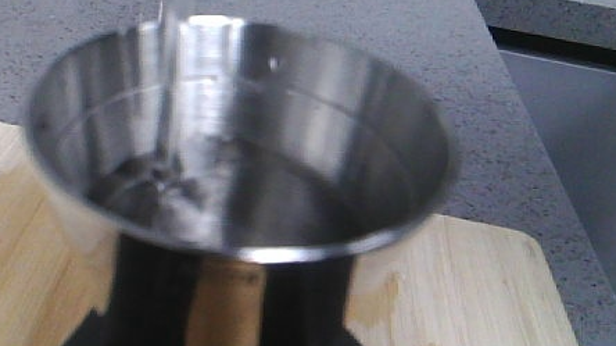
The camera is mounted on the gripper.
the jigger lateral side: right
vertical aim offset for the jigger, gripper frame (millimetres; count up as positive): 35
the jigger camera range (millimetres): 97
